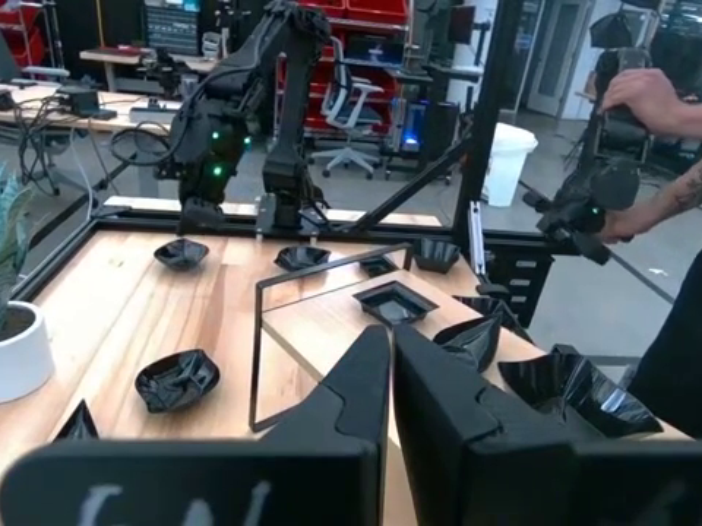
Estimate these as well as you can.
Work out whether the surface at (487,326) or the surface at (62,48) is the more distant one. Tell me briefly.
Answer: The farther one is the surface at (62,48).
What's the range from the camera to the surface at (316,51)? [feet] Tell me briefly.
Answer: Looks like 2.7 feet.
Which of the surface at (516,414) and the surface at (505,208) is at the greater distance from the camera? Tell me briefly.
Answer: The farther one is the surface at (505,208).
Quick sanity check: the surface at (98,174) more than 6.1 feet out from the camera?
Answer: yes
